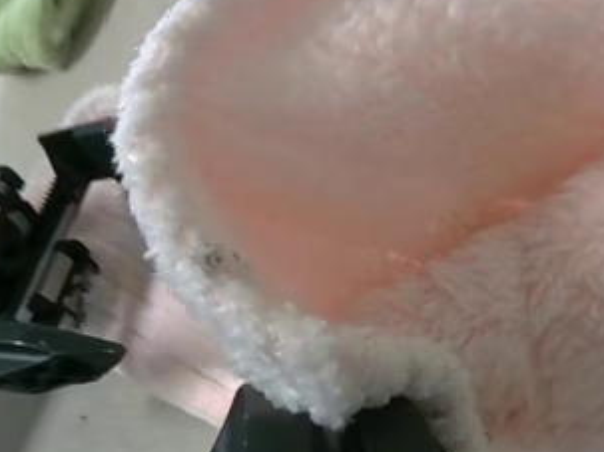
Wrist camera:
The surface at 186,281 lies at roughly 7.5 centimetres from the camera.
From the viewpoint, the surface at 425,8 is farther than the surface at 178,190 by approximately 2.9 centimetres.
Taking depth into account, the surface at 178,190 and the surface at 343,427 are 2.8 centimetres apart.
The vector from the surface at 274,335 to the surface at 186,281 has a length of 1.0 centimetres.
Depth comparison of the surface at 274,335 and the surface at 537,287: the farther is the surface at 537,287.
